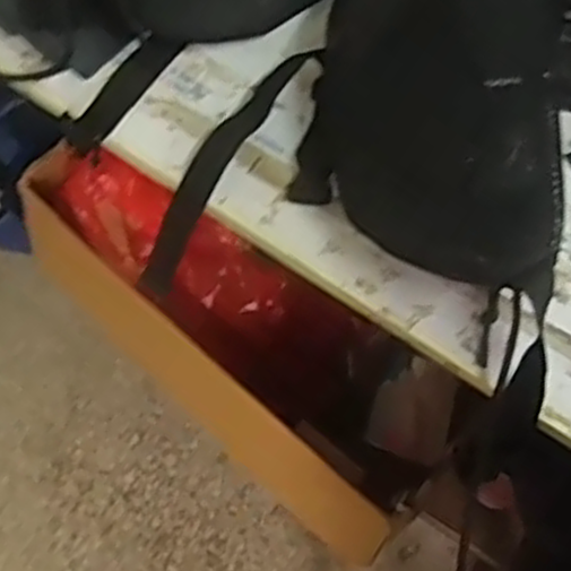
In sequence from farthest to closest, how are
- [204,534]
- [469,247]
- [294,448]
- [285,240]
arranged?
[204,534]
[294,448]
[285,240]
[469,247]

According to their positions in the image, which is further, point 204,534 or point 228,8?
point 204,534

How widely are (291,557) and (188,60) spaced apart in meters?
0.789

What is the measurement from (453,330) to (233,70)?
0.239m

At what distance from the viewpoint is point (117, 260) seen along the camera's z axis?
87.9 cm

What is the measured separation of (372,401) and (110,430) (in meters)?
0.441

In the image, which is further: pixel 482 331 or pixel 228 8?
pixel 228 8

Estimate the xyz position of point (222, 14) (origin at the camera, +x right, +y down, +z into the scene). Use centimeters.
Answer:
(-4.2, -18.2, 56.7)

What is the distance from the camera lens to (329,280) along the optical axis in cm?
53.2

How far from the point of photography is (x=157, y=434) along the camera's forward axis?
1.259 meters

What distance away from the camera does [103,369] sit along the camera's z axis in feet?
4.244

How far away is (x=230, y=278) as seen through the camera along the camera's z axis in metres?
0.921

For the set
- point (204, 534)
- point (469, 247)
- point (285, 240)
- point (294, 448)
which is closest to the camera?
point (469, 247)

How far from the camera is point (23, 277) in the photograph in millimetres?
1357

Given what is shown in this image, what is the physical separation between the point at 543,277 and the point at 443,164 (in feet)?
0.292

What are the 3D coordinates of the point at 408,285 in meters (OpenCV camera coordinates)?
(0.076, 0.000, 0.525)

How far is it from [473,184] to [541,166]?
0.040 meters

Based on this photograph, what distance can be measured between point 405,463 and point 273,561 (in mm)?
301

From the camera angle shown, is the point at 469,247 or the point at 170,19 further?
the point at 170,19

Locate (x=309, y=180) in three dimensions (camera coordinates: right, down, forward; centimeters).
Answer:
(1.5, -6.7, 54.2)

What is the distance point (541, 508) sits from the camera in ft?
1.815

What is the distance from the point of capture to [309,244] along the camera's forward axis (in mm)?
542

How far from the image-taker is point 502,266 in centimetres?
47.2
